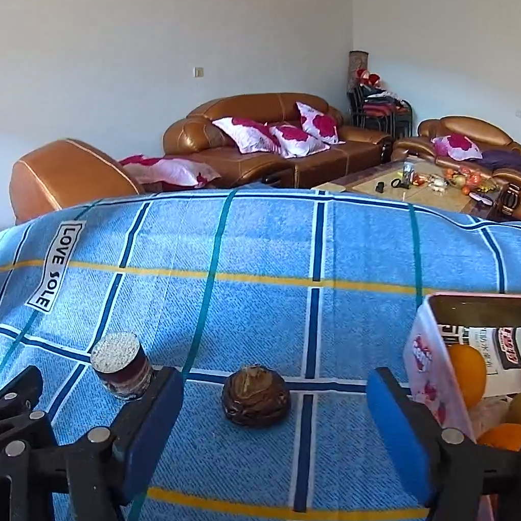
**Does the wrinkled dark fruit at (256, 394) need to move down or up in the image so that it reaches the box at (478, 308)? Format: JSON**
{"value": "up"}

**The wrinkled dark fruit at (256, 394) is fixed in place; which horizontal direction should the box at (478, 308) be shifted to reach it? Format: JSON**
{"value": "left"}

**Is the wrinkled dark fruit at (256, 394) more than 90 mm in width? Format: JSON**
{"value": false}

